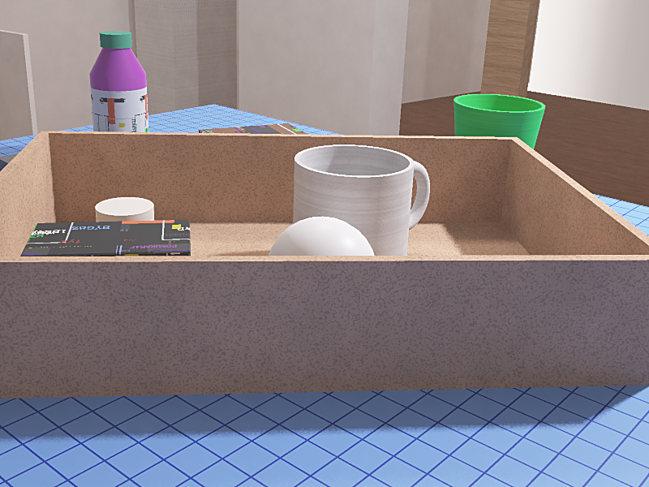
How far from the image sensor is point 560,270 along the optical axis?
0.399 meters

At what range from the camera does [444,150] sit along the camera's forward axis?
635 mm

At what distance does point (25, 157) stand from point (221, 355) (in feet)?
0.776

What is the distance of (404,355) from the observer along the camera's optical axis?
0.409 m

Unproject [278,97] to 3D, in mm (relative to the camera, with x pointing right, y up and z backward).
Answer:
(-158, 502, -2692)

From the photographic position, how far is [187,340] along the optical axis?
393 mm

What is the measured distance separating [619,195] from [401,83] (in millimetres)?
1178

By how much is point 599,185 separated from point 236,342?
313.8 cm

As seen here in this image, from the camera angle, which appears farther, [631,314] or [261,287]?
[631,314]

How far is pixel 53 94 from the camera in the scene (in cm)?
325.8

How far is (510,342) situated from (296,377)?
0.114 m

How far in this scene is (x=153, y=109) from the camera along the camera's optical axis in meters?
3.373

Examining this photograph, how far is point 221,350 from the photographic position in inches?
15.64

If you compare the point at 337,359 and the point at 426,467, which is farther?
the point at 337,359

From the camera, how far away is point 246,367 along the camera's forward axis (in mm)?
402

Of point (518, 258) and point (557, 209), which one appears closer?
point (518, 258)

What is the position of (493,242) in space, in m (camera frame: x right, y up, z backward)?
(0.134, 0.001, -0.618)

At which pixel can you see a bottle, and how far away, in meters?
(118,87), 0.754 meters
